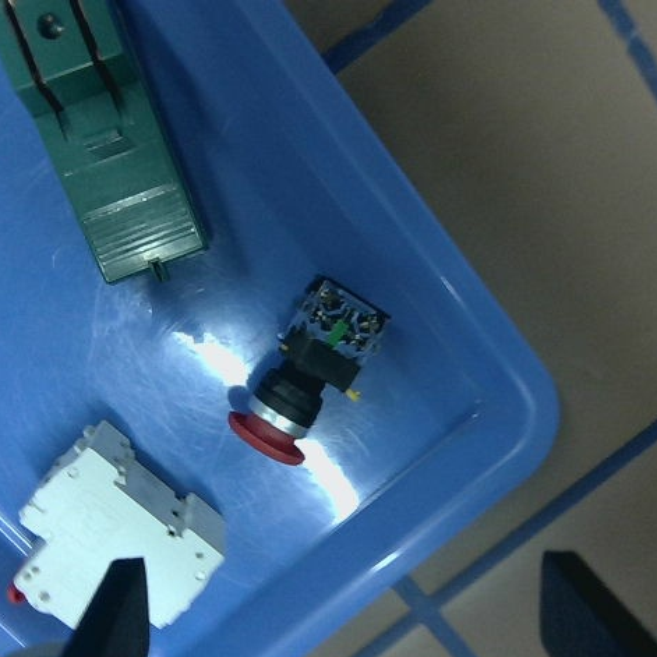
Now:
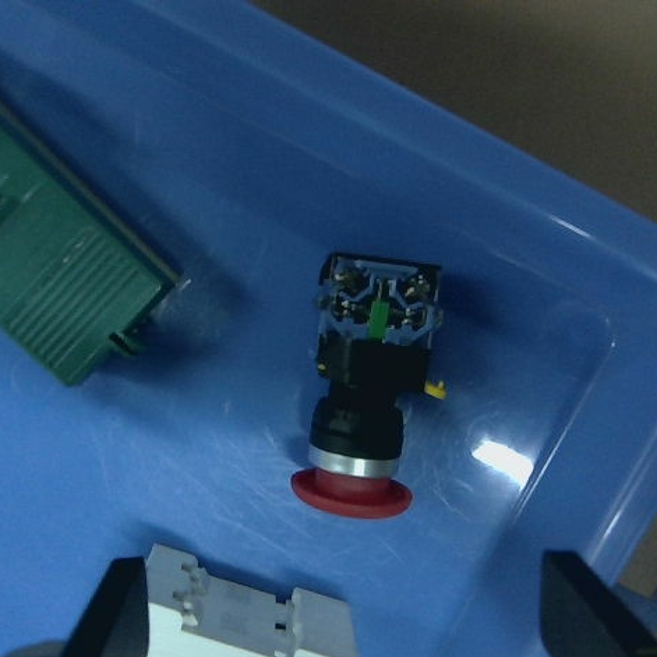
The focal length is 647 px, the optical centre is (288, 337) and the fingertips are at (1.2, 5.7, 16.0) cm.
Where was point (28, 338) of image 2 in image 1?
[94, 237]
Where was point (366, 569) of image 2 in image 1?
[246, 500]
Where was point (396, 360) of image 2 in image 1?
[337, 365]
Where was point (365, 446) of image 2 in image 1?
[292, 411]
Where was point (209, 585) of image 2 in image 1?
[134, 464]
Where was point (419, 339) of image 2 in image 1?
[357, 357]
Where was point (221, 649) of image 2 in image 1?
[134, 507]
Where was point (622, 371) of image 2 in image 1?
[473, 435]
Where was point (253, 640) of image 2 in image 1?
[156, 512]
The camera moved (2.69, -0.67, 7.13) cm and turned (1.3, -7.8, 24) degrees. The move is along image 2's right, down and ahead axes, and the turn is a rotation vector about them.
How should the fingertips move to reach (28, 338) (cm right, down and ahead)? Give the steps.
Same point in image 1: (94, 237)
Lens distortion: small
Corrected for the turn = (94, 237) rotated by (-1.3, 7.8, -24) degrees = (165, 321)
Disparity in x = 165 - 28 = 137 px
Pixels from centre = 165 - 288 = -123 px
Depth = (focal length * move right - pixels from centre * move ahead) / disparity = (647 * 2.69 - (-123) * 7.13) / 137 = (1740.43 - (-876.99)) / 137 = 2617.42 / 137 = 19.1 cm
Right of the camera = (x - centre x) * depth / focal length = (28 - 288) * 19.1 / 647 = -7.7 cm
Down from the camera = (y - centre y) * depth / focal length = (338 - 337) * 19.1 / 647 = 0.0 cm
Offset = (right, down, depth) - fingertips = (-7.7, 0.0, 19.1) - (1.2, 5.7, 16.0) = (-8.9, -5.7, 3.1) cm
Would the fingertips close on that exact spot? no
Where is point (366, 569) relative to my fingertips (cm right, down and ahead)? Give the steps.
Same point in image 1: (246, 500)
Lens distortion: small
Corrected for the turn = (246, 500) rotated by (-1.3, 7.8, -24) degrees = (406, 501)
Disparity in y = 501 - 569 = -68 px
Pixels from centre = 501 - 337 = 164 px
Depth = (focal length * move down - pixels from centre * move ahead) / disparity = (647 * (-0.67) - 164 * 7.13) / (-68) = (-433.49 - 1169.32) / (-68) = -1602.81 / (-68) = 23.6 cm
Right of the camera = (x - centre x) * depth / focal length = (366 - 288) * 23.6 / 647 = 2.8 cm
Down from the camera = (y - centre y) * depth / focal length = (569 - 337) * 23.6 / 647 = 8.5 cm
Offset = (right, down, depth) - fingertips = (2.8, 8.5, 23.6) - (1.2, 5.7, 16.0) = (1.6, 2.8, 7.6) cm
Would the fingertips close on that exact spot? no
